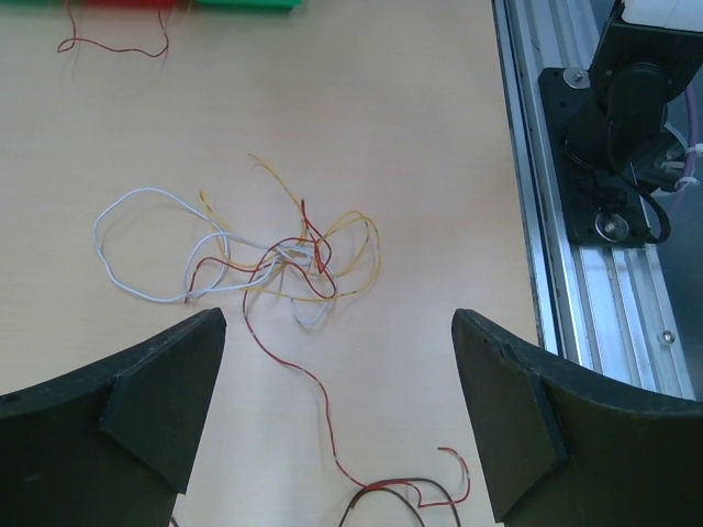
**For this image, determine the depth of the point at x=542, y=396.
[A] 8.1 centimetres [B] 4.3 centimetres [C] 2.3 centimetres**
A

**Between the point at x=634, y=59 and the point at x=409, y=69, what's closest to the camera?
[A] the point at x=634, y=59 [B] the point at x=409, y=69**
A

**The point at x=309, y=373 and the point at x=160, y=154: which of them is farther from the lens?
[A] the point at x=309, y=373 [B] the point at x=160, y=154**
B

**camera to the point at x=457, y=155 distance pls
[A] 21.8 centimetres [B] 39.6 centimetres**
B

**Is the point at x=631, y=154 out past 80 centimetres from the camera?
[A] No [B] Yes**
A

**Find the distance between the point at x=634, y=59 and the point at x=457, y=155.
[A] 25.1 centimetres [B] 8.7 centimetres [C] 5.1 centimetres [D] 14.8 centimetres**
D

